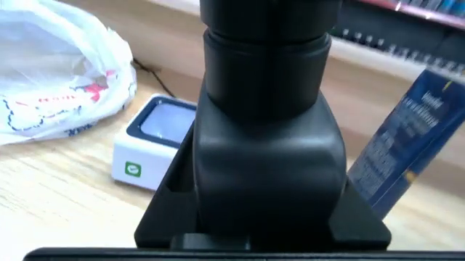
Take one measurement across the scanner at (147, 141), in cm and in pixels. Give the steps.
True size ≈ 12.4 cm
Edge pixels: (126, 183), (170, 97)
Size in the image = sqrt((170 - 126)^2 + (183 - 97)^2) = 97 px
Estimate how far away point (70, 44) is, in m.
0.45
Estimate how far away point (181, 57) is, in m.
0.59
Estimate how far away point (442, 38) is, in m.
1.62
